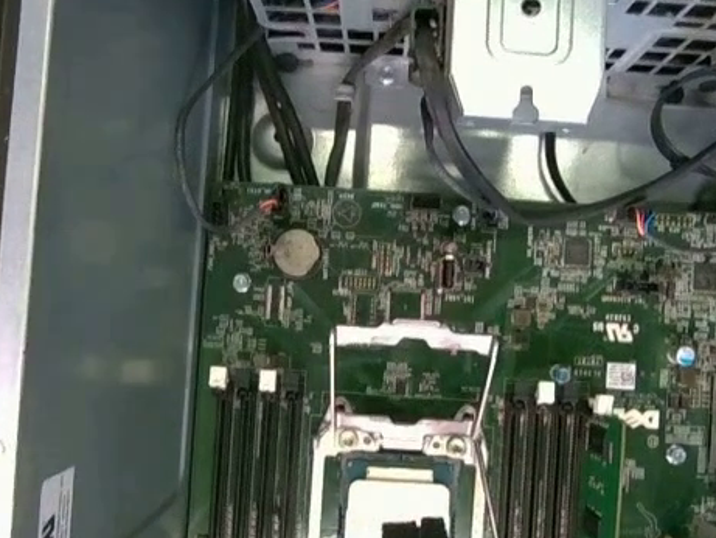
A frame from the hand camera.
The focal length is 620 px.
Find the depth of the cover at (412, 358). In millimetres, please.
268
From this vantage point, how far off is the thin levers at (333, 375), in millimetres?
259
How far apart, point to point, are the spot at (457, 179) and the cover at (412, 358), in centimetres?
8.3
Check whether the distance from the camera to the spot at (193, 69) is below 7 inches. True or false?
False.
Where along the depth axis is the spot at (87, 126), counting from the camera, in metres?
0.166
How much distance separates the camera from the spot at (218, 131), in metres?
0.289
